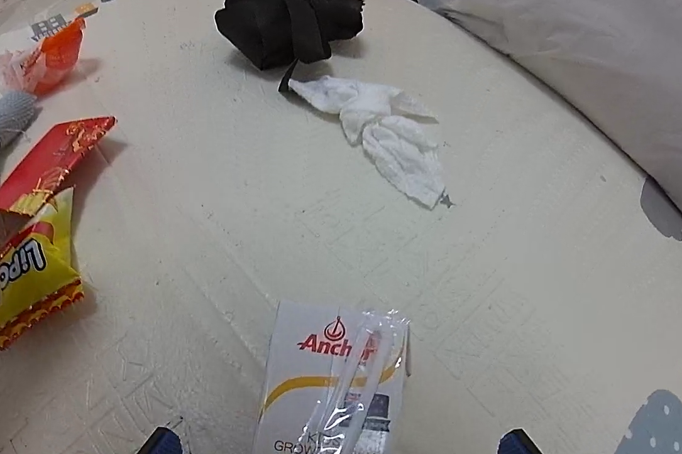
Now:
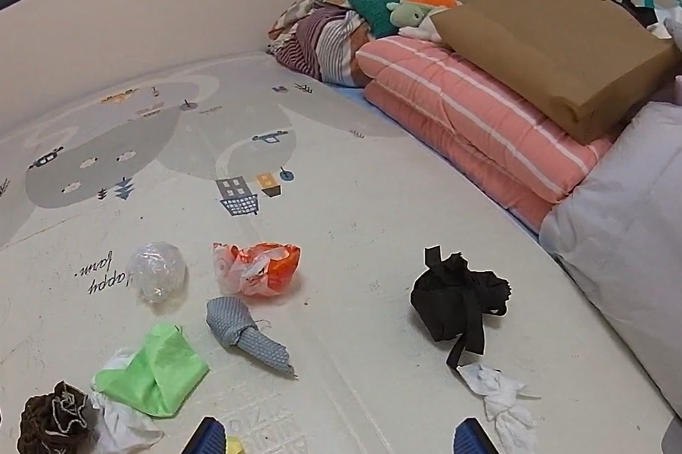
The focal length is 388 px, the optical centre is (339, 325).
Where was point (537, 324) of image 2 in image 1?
[420, 57]
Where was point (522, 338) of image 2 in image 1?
[401, 68]
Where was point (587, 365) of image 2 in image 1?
[505, 99]
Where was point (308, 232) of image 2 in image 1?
[118, 28]
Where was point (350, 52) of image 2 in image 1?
out of view
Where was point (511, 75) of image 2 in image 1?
out of view
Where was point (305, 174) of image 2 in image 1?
out of view
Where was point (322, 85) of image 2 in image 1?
out of view
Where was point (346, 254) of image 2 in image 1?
[157, 30]
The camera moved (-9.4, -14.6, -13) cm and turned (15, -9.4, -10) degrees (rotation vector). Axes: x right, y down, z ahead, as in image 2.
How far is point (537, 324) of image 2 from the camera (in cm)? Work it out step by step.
Match in image 1: (420, 57)
Lens distortion: too large to triangulate
Depth by eye ≈ 45.4 cm
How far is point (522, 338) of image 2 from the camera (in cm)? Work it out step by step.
Match in image 1: (401, 68)
Lens distortion: too large to triangulate
Depth by eye ≈ 43.8 cm
